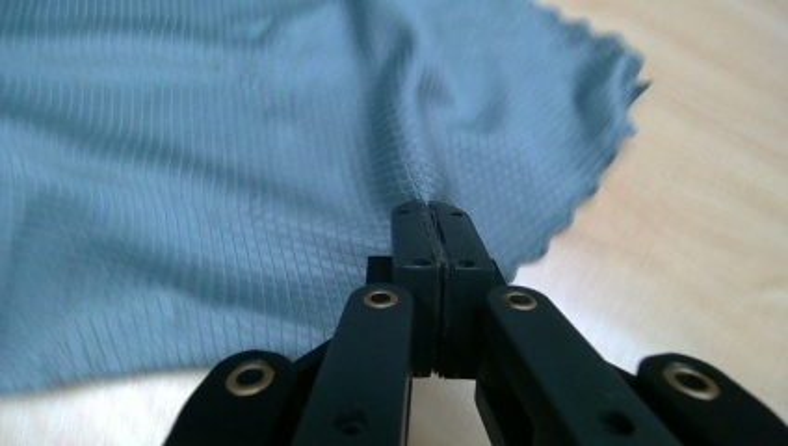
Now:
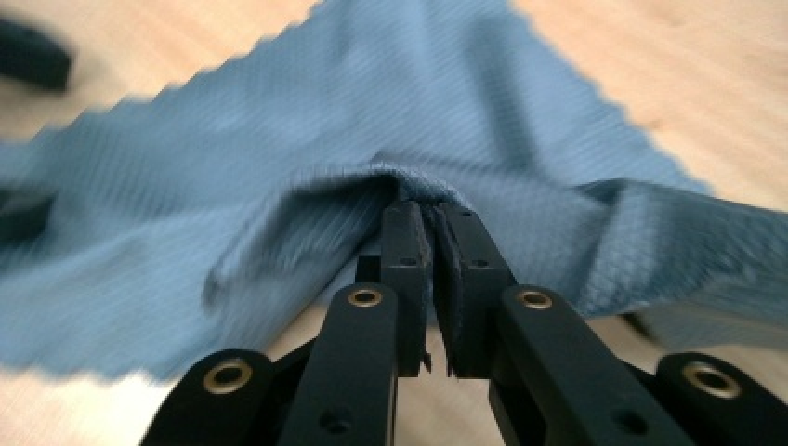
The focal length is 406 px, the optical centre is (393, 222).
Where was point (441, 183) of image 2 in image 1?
moved
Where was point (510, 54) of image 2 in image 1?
out of view
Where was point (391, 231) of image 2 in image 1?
on the gripper
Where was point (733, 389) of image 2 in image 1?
on the gripper
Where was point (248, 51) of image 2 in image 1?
out of view
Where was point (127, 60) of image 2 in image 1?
out of view
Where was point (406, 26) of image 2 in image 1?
out of view
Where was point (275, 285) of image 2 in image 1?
[132, 41]
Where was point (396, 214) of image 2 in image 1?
on the gripper
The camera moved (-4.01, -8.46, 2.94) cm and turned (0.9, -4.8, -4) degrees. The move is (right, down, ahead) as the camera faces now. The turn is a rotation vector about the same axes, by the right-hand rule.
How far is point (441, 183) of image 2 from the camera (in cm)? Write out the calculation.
Same point in image 1: it moved, so can't triangulate
Depth: about 11.2 cm
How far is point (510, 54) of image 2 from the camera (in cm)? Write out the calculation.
Same point in image 1: out of view, so can't triangulate
Depth: about 15.2 cm
